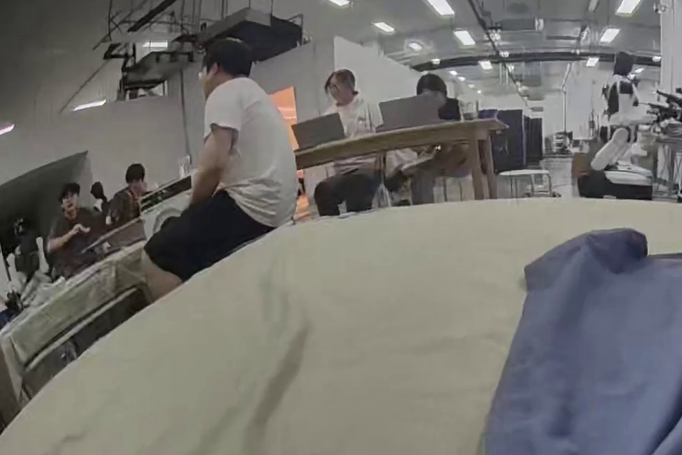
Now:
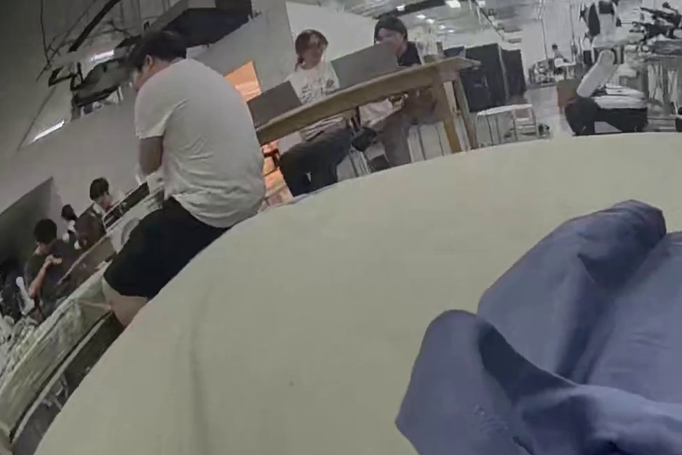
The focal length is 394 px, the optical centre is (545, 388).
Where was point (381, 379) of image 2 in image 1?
[464, 304]
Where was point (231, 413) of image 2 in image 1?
[337, 317]
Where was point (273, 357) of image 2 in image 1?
[369, 293]
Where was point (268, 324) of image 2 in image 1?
[357, 279]
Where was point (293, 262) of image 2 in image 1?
[366, 250]
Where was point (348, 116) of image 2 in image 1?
[379, 157]
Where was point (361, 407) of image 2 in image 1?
[452, 314]
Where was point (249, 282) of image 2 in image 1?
[324, 259]
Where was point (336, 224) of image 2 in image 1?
[397, 232]
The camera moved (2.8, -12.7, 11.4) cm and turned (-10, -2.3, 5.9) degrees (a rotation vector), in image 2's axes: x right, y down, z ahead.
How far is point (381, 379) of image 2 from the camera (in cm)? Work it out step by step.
In image 1: (464, 304)
Lens distortion: too large to triangulate
Depth: about 22.9 cm
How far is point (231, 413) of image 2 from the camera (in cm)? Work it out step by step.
In image 1: (337, 317)
Lens distortion: too large to triangulate
Depth: about 22.8 cm
